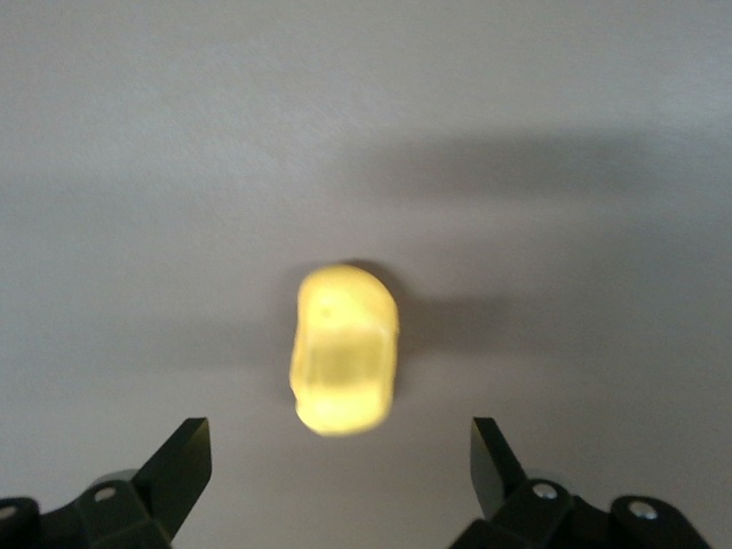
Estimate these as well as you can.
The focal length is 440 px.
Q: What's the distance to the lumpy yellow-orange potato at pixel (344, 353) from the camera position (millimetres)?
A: 213
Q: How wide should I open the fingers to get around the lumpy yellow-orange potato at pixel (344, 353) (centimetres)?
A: 5.1
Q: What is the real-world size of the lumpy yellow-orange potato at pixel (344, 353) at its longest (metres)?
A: 0.086
